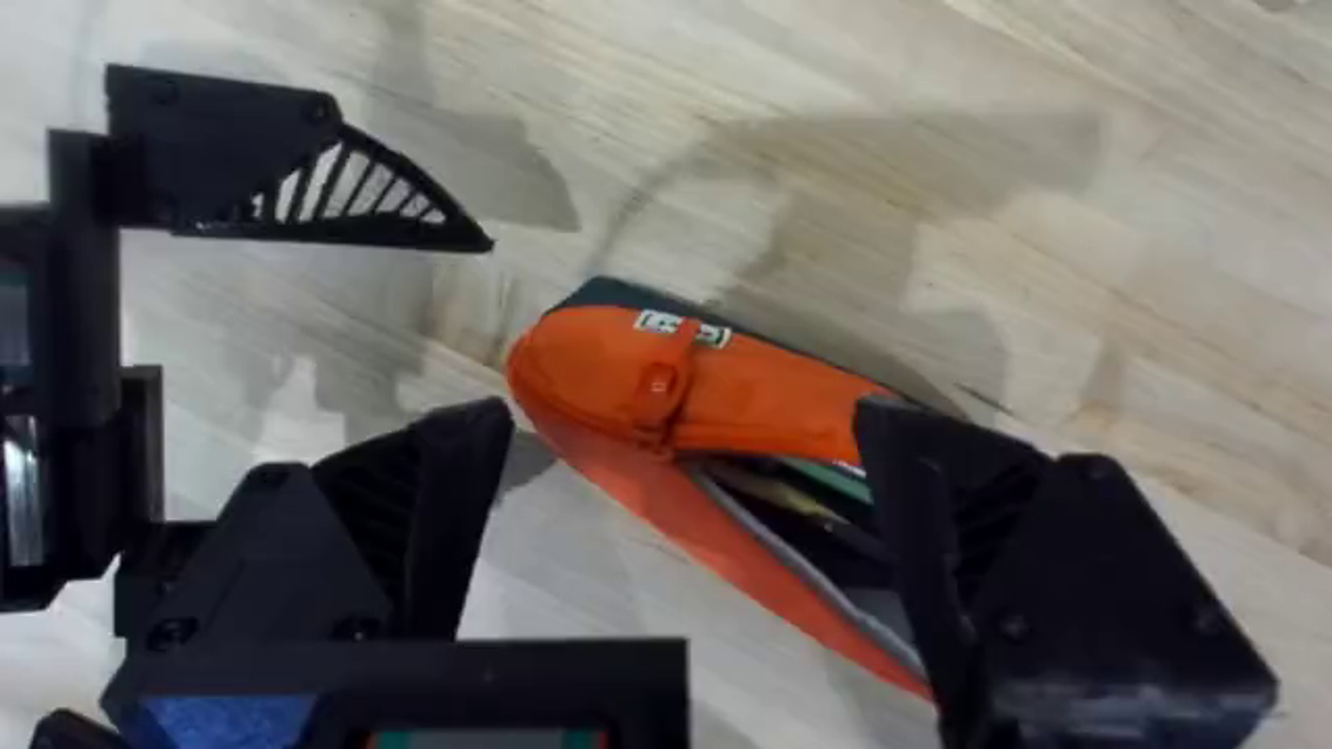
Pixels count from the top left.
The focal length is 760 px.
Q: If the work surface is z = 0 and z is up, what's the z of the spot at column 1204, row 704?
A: 26.7 cm
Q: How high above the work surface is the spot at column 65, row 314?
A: 18.1 cm
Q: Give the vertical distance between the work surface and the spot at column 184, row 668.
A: 27.6 cm
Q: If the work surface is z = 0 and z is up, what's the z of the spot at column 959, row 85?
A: 0.0 cm
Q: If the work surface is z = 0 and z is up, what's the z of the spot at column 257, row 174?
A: 15.0 cm
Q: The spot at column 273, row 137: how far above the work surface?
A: 14.8 cm
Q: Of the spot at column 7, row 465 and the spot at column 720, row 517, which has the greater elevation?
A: The spot at column 7, row 465
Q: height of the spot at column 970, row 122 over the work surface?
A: 0.0 cm
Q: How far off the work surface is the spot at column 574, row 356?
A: 6.6 cm
